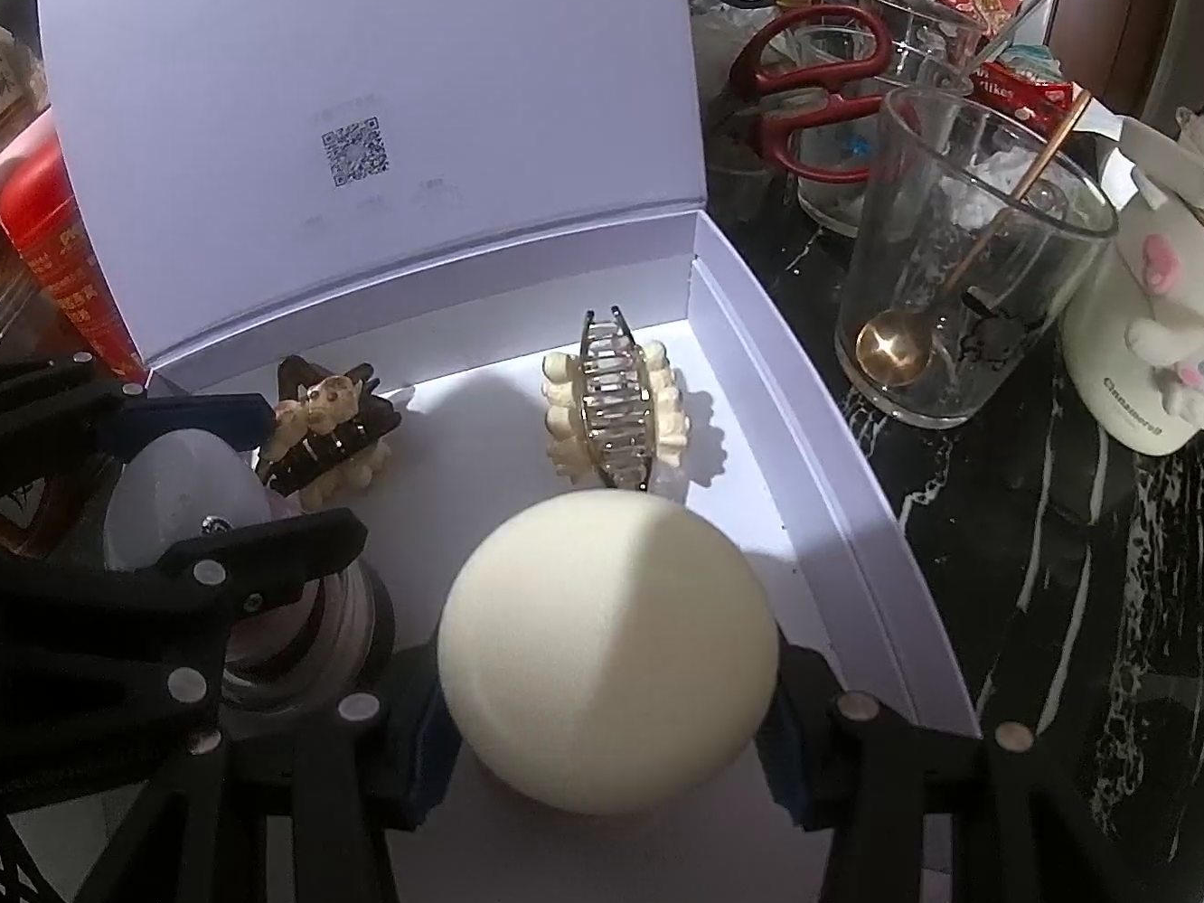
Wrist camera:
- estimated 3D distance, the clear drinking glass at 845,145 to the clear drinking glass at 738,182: 5.1 centimetres
